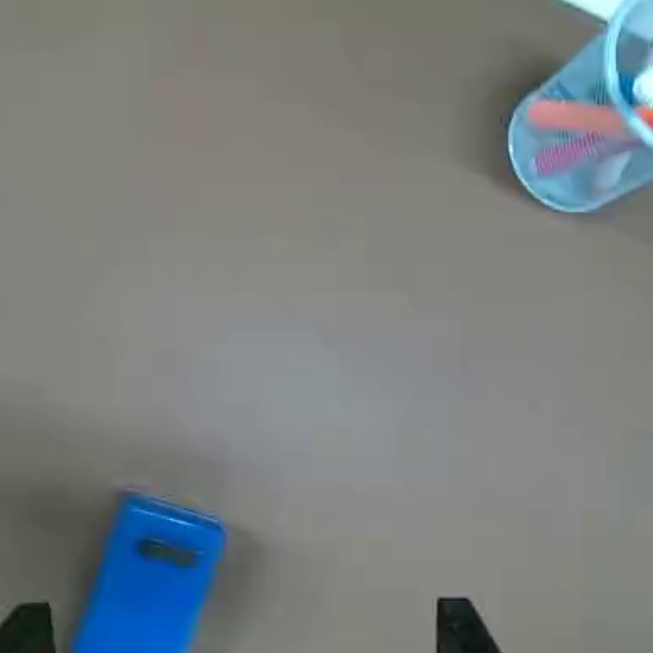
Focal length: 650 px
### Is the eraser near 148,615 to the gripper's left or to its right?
left

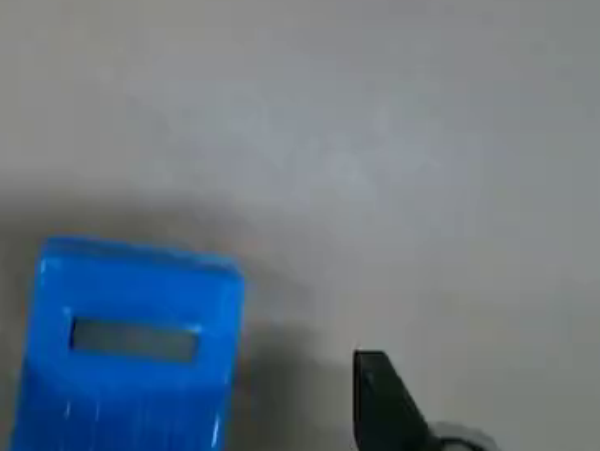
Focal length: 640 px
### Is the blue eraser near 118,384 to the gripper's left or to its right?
left

